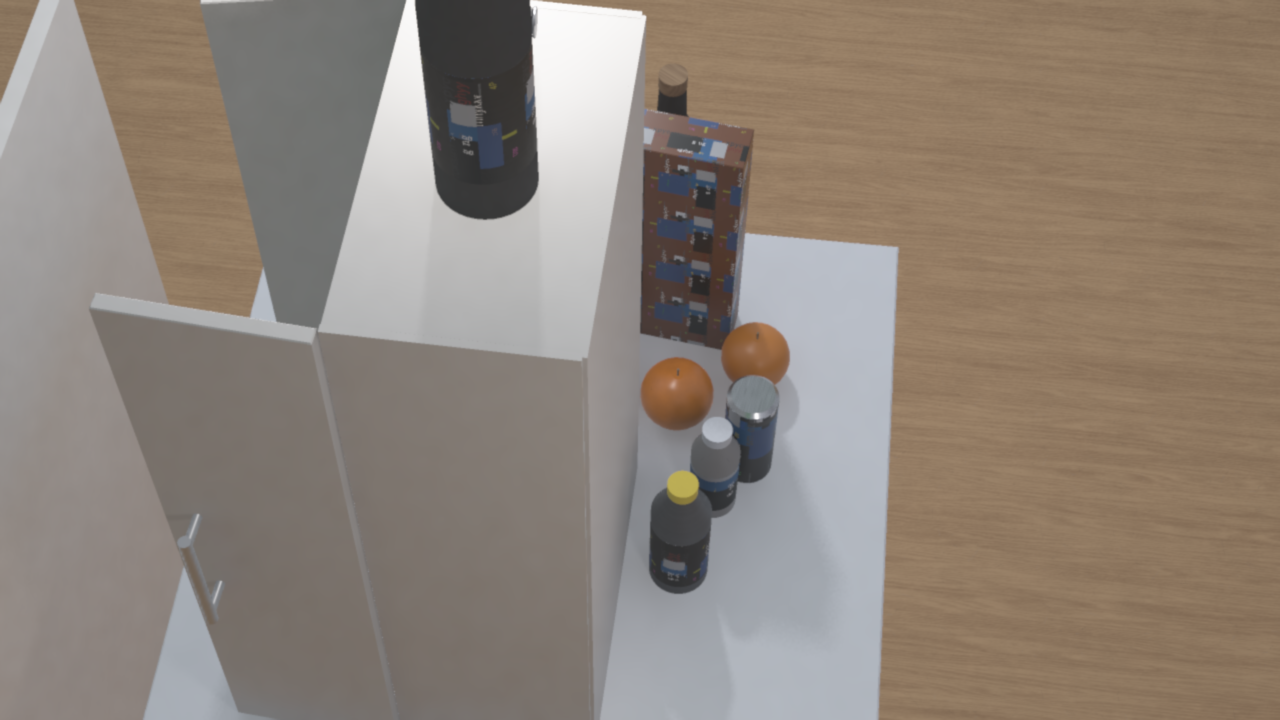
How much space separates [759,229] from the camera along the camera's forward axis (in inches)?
123.65

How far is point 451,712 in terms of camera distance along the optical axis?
6.214 feet

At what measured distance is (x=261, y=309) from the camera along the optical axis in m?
2.231

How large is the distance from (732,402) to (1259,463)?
1213 mm

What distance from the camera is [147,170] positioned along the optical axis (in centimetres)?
319.4

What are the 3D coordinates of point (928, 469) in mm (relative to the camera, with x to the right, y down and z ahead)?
(417, 158, 2897)

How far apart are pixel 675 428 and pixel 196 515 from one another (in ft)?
2.088

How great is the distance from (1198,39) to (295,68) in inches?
84.83

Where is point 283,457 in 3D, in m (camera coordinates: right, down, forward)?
(-0.271, 0.074, 1.520)

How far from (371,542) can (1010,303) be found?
1.651 m

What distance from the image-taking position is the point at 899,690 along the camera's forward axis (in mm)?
2700

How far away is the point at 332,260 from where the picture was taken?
1.846 meters

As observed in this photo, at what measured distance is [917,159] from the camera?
322.4 cm

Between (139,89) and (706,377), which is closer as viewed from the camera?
(706,377)

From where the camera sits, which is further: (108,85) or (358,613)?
(108,85)

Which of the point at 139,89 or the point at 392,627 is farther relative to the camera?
the point at 139,89

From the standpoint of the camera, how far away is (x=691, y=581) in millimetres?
2020
